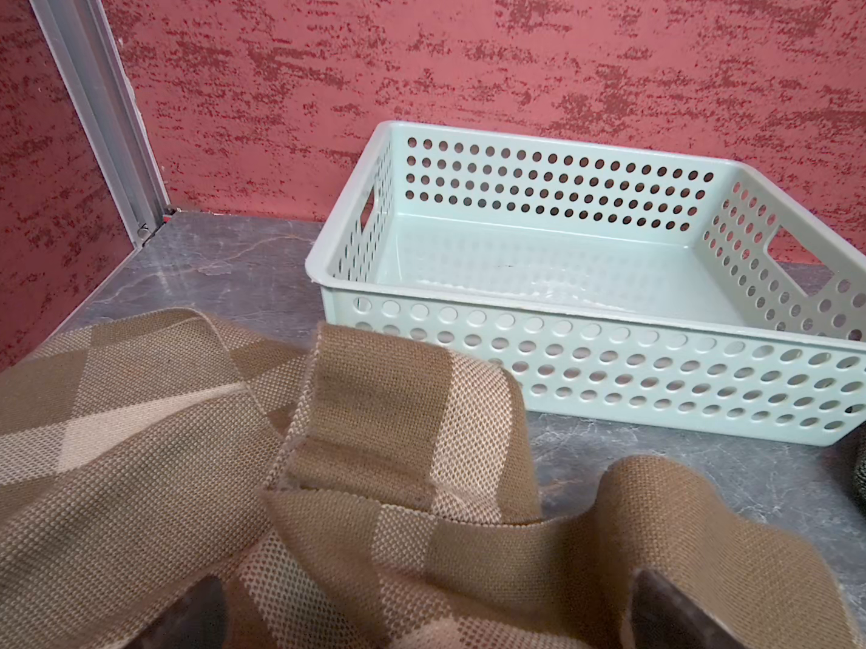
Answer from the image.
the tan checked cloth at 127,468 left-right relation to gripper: left
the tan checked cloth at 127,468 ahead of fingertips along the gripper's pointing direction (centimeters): 10.1
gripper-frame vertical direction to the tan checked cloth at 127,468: down
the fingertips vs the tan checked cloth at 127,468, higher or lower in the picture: lower
